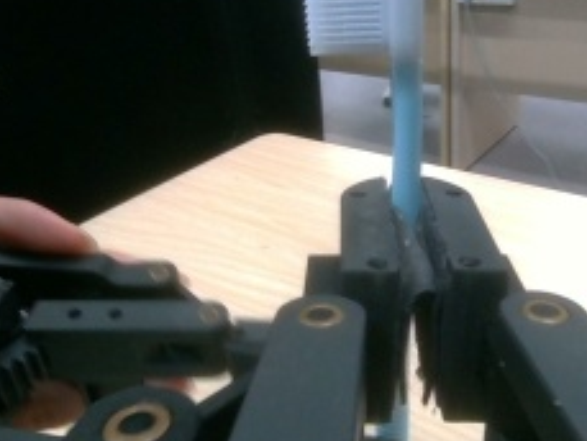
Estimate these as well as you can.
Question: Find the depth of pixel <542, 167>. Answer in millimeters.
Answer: 1737 millimeters

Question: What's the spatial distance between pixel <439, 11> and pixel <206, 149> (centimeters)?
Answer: 77.5 centimeters

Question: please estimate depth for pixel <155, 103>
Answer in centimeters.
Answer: 144.6 centimeters

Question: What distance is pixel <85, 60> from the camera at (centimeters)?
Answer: 129.5 centimeters

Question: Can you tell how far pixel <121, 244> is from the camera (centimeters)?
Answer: 51.1 centimeters

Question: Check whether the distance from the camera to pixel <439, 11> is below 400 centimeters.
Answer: yep

